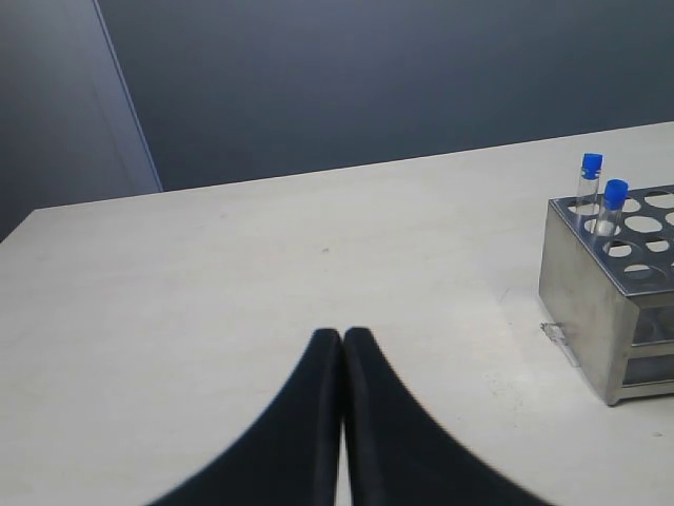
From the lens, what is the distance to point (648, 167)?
2.051 feet

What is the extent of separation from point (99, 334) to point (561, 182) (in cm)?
52.2

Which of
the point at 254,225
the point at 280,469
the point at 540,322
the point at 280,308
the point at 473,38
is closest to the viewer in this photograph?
the point at 280,469

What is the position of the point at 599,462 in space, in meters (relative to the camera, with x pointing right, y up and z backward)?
(0.152, -0.134, -0.301)

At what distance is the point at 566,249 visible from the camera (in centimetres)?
37.5

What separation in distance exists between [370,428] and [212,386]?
0.345m

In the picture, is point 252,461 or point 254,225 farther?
point 254,225

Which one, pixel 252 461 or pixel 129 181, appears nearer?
pixel 252 461

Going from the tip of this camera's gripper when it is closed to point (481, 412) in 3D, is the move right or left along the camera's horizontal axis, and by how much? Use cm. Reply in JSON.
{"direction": "right", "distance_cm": 9.5}

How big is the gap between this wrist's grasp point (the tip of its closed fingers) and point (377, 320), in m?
0.322

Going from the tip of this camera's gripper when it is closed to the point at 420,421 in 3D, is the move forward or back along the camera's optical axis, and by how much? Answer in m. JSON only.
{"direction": "back", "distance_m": 0.040}

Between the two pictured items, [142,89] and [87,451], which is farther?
[142,89]

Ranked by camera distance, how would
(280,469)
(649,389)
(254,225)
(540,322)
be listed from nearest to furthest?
(280,469) < (649,389) < (540,322) < (254,225)

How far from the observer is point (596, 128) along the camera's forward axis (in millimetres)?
1036

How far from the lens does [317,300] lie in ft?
1.549

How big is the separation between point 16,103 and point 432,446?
3.573ft

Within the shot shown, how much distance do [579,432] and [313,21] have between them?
795mm

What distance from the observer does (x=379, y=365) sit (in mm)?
96

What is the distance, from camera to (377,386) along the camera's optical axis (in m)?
0.093

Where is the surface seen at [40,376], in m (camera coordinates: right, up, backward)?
(-0.243, -0.121, -0.433)

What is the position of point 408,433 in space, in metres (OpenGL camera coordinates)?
(0.010, -0.029, -0.075)

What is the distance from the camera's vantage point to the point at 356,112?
100.4 centimetres

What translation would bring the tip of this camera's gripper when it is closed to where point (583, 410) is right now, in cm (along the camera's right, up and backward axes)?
(15.8, -8.4, -21.6)

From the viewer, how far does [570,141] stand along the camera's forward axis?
71.0 centimetres

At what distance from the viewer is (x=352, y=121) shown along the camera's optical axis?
1.014 metres

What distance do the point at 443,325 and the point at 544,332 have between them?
0.076 meters

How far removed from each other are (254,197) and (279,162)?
1.256 ft
